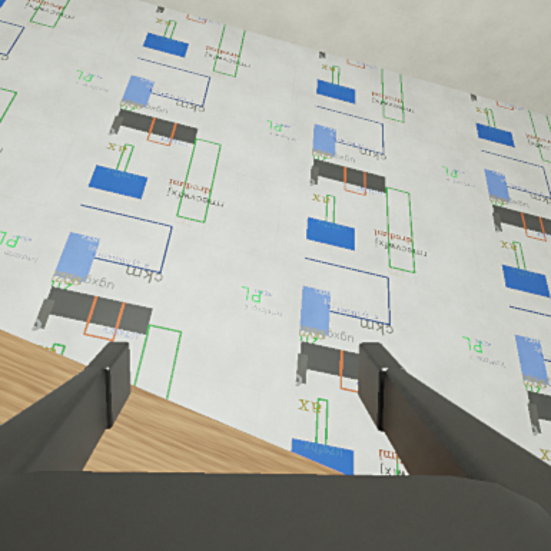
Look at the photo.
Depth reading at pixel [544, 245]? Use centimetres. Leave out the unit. 72.7
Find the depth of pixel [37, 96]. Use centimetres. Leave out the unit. 59.3
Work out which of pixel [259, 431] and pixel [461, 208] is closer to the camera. pixel [259, 431]
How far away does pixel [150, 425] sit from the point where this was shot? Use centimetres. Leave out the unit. 45.4
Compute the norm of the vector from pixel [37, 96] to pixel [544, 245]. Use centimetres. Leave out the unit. 73.6
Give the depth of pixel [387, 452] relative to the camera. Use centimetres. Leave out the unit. 51.4
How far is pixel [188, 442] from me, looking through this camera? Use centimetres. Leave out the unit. 45.8
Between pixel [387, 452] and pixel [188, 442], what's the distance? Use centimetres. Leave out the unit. 20.6
